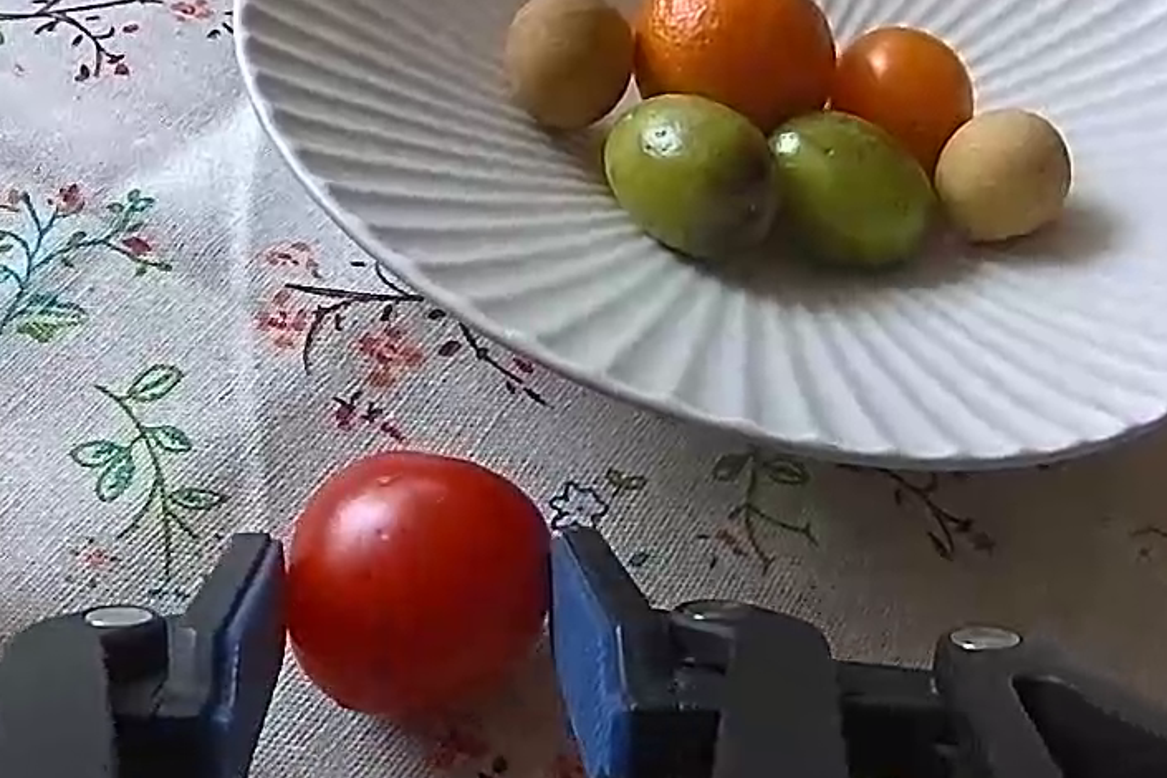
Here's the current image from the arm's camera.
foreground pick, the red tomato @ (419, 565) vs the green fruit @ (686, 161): The red tomato
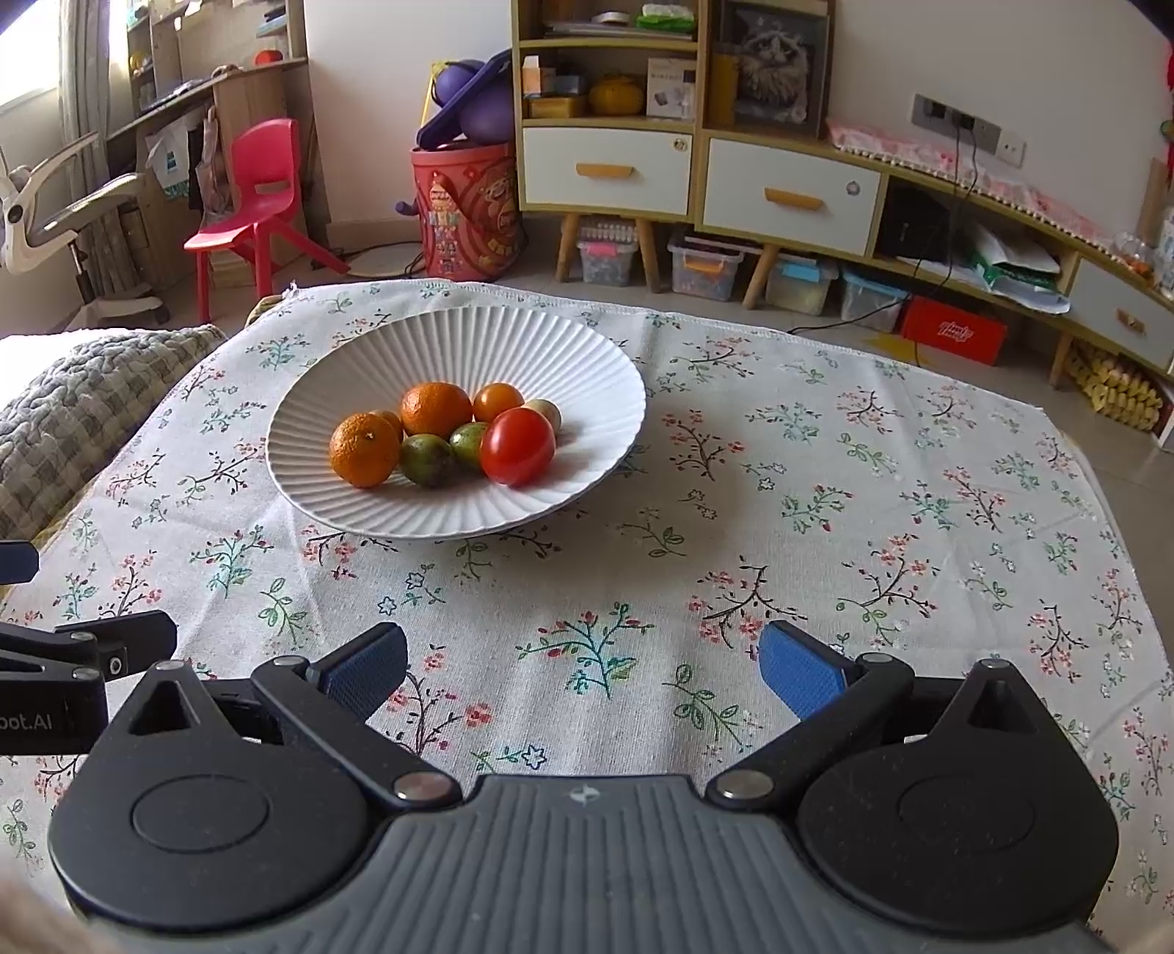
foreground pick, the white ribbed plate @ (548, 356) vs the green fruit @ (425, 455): The green fruit
